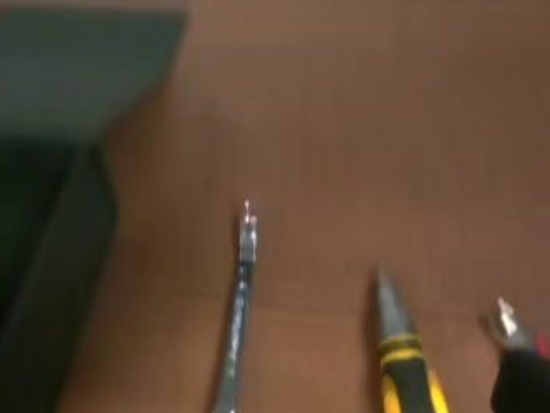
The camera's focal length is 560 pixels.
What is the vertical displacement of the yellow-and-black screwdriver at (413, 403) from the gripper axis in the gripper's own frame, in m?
0.149 metres down.
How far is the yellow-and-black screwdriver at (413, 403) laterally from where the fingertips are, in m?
0.093 metres to the right.
